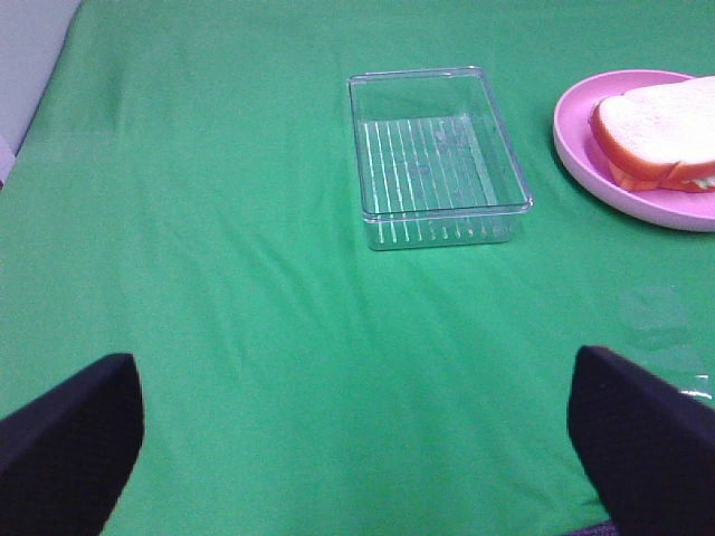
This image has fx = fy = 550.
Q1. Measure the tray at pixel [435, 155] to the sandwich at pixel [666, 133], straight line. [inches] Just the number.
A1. 8.0

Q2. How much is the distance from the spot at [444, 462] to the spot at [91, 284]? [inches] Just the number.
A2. 11.9

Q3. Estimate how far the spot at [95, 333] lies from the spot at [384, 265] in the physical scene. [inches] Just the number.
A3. 8.9

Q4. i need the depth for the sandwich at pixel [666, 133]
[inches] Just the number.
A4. 19.5

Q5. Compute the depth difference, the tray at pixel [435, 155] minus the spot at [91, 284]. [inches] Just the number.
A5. 3.5

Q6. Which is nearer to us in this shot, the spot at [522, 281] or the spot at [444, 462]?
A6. spot at [444, 462]

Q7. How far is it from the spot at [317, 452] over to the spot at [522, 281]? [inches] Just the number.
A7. 8.1

